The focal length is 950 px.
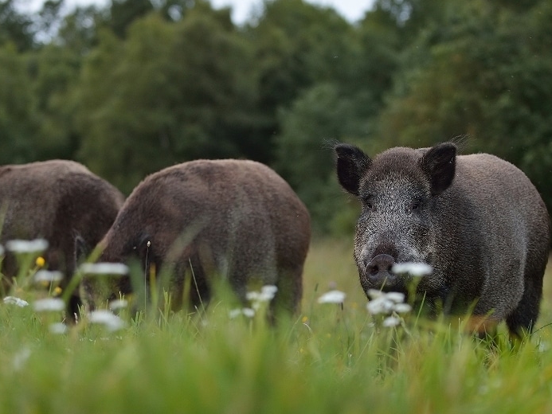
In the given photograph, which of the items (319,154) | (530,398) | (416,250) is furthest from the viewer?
(319,154)

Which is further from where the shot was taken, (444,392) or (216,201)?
(216,201)

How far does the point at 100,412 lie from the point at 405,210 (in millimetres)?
4285

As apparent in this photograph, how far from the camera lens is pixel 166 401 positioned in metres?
2.54

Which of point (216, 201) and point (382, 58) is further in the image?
point (382, 58)

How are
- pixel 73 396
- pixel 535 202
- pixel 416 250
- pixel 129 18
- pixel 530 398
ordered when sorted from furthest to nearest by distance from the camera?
1. pixel 129 18
2. pixel 535 202
3. pixel 416 250
4. pixel 530 398
5. pixel 73 396

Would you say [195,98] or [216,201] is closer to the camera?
[216,201]

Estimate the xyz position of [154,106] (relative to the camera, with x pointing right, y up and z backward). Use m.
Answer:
(-6.73, 5.60, -52.49)

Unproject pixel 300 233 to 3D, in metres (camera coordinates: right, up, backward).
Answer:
(0.23, -0.25, -8.78)

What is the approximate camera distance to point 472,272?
666cm

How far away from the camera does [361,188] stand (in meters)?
6.83

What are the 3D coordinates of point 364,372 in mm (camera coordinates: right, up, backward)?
(334, -629, -3585)

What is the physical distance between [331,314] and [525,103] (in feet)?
89.3

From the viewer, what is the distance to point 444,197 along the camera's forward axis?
674cm

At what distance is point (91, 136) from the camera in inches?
2142

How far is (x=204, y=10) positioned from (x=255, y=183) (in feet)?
157

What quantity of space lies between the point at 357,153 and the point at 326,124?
44.4m

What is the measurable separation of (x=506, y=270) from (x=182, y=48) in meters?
46.2

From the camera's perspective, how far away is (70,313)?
9285 mm

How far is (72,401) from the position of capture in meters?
2.56

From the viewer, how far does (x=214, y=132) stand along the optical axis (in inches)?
2013

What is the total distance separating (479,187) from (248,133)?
46.7 m

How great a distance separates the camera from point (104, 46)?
188 ft
